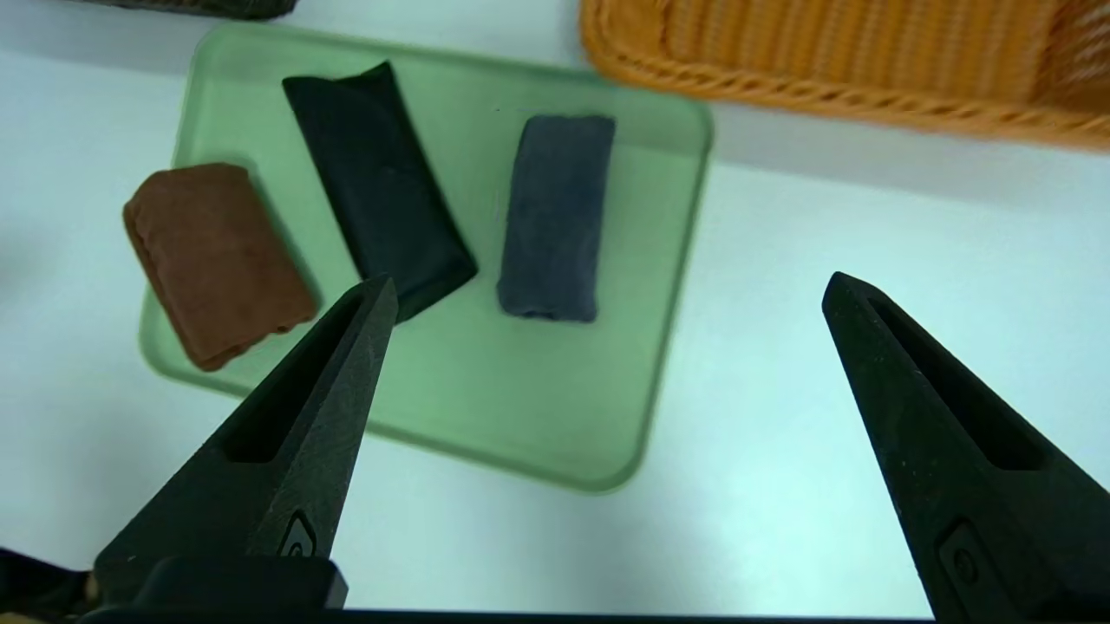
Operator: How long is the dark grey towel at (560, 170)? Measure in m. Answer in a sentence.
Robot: Measured end to end, the dark grey towel at (560, 170) is approximately 0.122 m.
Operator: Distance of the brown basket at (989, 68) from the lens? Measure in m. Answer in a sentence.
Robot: The z-distance from the camera to the brown basket at (989, 68) is 0.336 m.
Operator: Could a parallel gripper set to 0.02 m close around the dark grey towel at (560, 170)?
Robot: no
